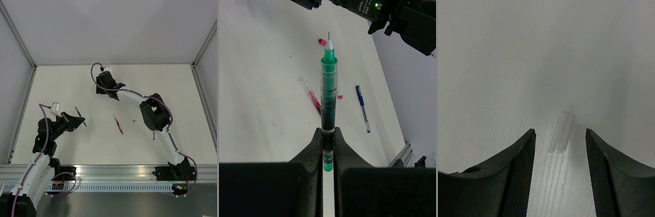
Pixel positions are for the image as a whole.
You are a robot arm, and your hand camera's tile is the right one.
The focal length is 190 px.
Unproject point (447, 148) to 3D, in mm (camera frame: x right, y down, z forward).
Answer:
(-122, 50, 243)

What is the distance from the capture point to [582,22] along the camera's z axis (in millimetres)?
189

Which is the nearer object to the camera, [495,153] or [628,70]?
[628,70]

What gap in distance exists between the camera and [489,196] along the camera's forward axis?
59mm

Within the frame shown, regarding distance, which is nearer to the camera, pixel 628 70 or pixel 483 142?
pixel 628 70

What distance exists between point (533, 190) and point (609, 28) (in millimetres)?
183

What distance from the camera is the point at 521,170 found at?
3.89 inches

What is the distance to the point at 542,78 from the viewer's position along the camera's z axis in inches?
7.95

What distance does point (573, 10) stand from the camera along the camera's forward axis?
7.62 inches

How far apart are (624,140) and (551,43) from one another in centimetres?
12.4

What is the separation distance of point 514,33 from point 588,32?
8.5cm

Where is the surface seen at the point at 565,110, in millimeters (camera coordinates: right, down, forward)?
(20, 1, 191)

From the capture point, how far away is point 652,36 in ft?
0.542

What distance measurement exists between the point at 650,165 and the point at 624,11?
14.8 centimetres

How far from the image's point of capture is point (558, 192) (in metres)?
0.191

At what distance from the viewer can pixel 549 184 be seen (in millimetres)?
194

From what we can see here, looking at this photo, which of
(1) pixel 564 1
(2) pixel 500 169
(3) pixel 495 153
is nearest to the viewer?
(2) pixel 500 169
